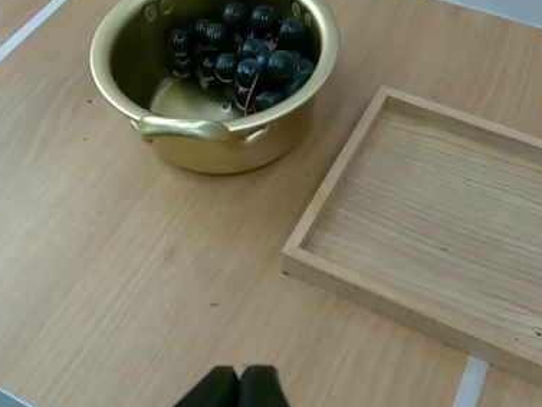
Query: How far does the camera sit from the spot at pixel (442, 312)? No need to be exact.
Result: About 32 cm.
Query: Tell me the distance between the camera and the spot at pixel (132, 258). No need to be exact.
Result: Roughly 38 cm.
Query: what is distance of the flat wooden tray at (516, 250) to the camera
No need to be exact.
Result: That's 35 cm.
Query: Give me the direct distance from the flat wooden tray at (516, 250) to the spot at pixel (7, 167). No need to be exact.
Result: Around 37 cm.
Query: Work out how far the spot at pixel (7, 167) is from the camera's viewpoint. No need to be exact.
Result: Estimated at 43 cm.
